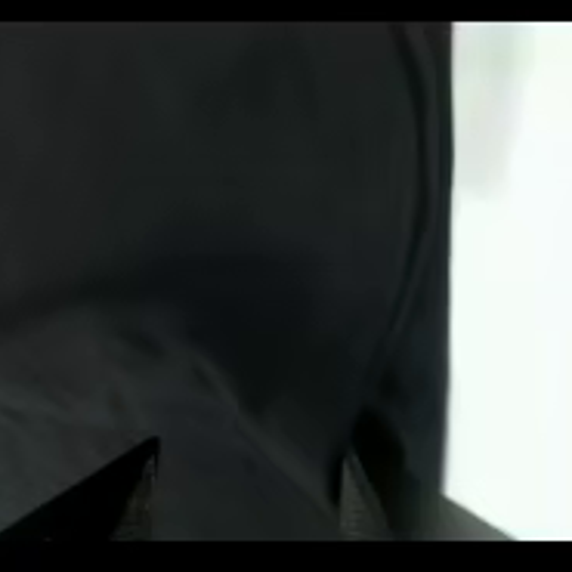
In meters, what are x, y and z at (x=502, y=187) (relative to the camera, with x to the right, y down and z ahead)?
(0.048, -0.022, 0.162)

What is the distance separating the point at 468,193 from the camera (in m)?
0.165

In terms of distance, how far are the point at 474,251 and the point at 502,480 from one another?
0.226ft

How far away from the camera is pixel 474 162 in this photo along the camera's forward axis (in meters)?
0.161

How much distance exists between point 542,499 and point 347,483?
0.056 meters

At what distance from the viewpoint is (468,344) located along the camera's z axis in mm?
184

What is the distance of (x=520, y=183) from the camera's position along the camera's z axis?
0.524ft

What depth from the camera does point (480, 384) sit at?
189mm

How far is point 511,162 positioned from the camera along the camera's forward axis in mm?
158

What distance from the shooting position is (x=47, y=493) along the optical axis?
11.19 inches

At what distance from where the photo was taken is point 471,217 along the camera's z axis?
168mm

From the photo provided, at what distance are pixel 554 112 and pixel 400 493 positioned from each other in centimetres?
8.5

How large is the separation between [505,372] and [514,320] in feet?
0.052

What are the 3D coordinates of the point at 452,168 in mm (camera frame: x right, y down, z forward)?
(38, -26, 164)

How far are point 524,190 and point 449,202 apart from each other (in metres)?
0.016

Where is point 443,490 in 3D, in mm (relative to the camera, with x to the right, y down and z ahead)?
(46, 60, 210)

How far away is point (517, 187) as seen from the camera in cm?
16.0
